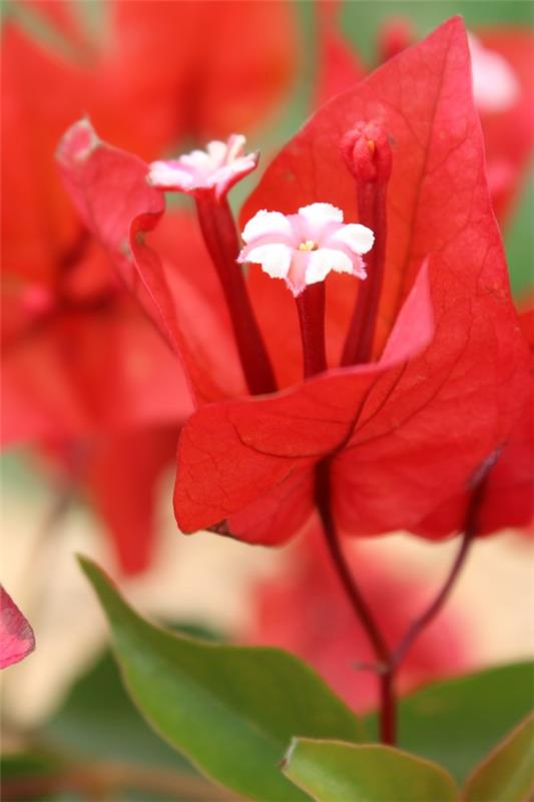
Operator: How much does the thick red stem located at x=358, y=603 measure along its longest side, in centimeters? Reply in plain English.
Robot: Physically, the thick red stem located at x=358, y=603 is about 2.1 cm in length.
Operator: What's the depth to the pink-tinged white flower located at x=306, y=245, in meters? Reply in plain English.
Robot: Measured from the camera, the pink-tinged white flower located at x=306, y=245 is 0.122 m away.
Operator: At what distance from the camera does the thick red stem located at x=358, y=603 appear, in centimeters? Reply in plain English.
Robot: The thick red stem located at x=358, y=603 has a depth from the camera of 13.6 cm.
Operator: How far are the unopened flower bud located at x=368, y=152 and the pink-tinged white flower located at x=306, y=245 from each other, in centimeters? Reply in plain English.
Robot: Taking depth into account, the unopened flower bud located at x=368, y=152 and the pink-tinged white flower located at x=306, y=245 are 0.7 cm apart.
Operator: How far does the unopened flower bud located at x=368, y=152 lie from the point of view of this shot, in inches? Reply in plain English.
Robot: The unopened flower bud located at x=368, y=152 lies at roughly 4.8 in from the camera.
